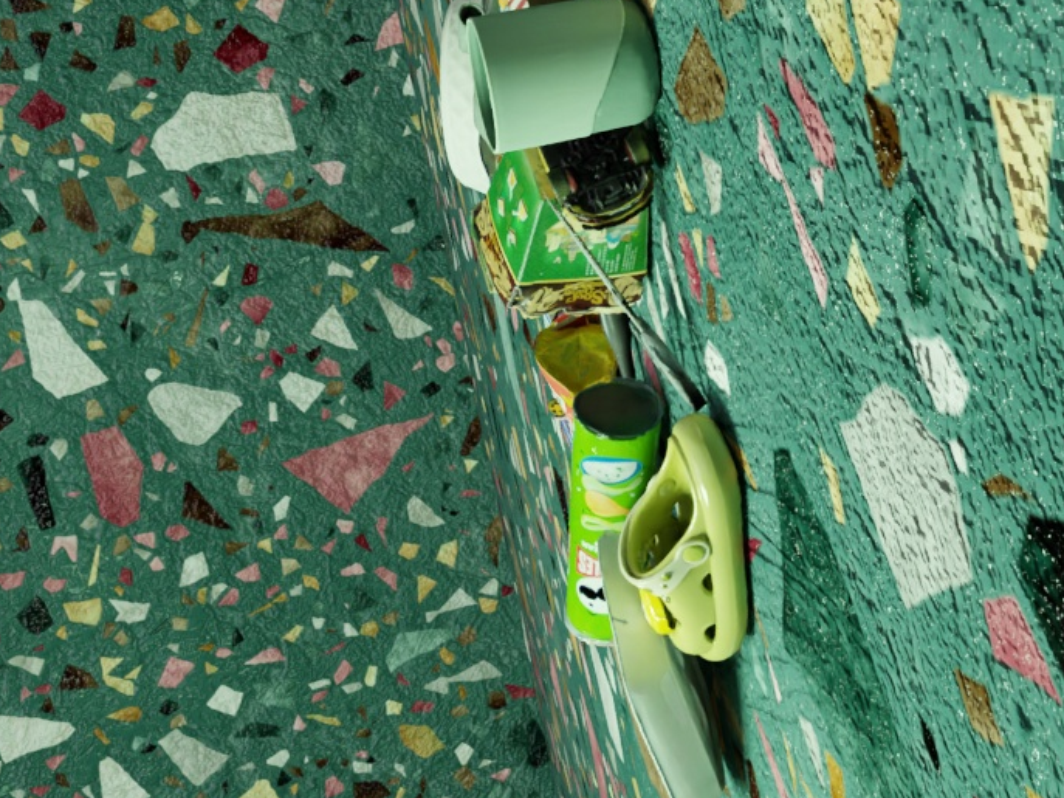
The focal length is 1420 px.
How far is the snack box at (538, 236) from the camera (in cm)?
101.4
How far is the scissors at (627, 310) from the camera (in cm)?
94.0
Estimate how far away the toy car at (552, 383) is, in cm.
137.6
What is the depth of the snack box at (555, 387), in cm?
147.2
